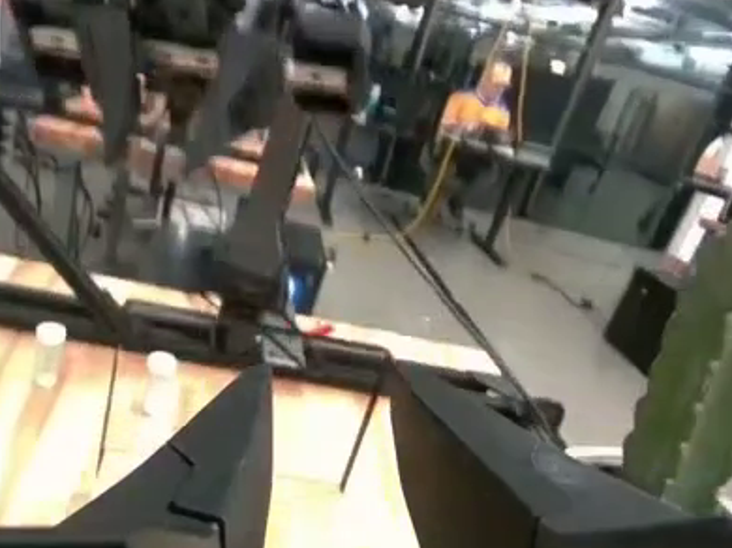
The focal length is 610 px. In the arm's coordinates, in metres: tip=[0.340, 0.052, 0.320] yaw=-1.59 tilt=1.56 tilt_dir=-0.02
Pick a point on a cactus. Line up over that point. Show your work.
Cactus: at (731, 336)
Going straight down, the gripper lands: below the picture
Gap right in the picture ~ 0.283 m
Gap up in the picture ~ 0.248 m
Picture right, in the arm's axes = (cos(yaw), sin(yaw)) = (cos(-1.59), sin(-1.59)) = (-0.019, -1.000)
Picture up, in the arm's axes = (-sin(yaw), cos(yaw)) = (1.000, -0.019)
Move = gap right * picture right + gap up * picture up = 0.283 * (-0.019, -1.000) + 0.248 * (1.000, -0.019) = (0.243, -0.288) m
Target = tip + move = (0.340, 0.052) + (0.243, -0.288) = (0.583, -0.236) m
Length of the move = sqrt(0.243**2 + (-0.288)**2) = 0.377 m
Lined up to begin with (within 0.02 m)? 0.377 >= 0.02, so no
